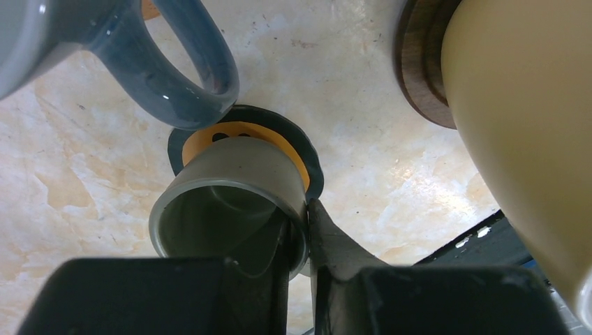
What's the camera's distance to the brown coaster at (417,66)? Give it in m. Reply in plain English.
0.131m from the camera.
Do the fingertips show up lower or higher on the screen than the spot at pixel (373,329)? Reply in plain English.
The fingertips are higher in the photo.
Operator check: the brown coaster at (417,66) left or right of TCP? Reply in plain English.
The answer is right.
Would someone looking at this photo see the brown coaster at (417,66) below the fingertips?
No.
